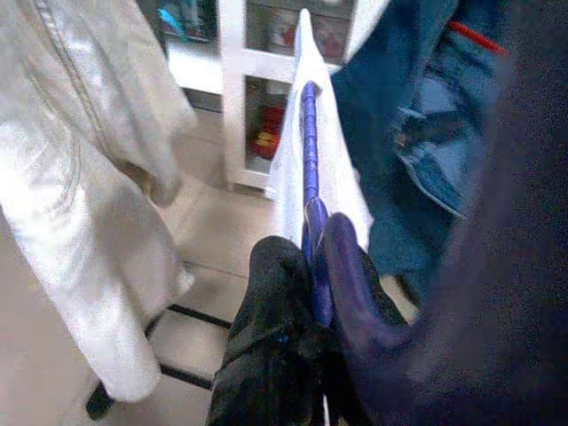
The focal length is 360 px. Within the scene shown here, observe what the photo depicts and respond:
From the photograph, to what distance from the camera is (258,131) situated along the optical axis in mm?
1110

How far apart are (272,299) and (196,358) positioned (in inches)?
33.33

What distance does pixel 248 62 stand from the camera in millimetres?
848

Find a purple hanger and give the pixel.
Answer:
(310, 151)

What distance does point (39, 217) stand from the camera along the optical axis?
294mm

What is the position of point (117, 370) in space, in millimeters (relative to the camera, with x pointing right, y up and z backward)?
(-181, -176, -389)

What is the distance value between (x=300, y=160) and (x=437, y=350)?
94 millimetres

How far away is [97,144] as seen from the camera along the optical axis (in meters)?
0.37

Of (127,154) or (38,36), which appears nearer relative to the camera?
(38,36)

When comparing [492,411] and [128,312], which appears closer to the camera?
[492,411]

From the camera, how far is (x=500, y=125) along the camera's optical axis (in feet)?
0.16

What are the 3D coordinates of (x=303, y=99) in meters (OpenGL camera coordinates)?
(0.008, 0.046, -0.151)

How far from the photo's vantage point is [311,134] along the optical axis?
137mm

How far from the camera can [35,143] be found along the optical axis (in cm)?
28.3

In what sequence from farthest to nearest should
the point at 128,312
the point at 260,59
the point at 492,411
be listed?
the point at 260,59 > the point at 128,312 > the point at 492,411

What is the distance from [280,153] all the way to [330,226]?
8.7cm

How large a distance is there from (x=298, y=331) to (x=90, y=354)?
39.3 centimetres

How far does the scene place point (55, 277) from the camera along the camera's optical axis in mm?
316
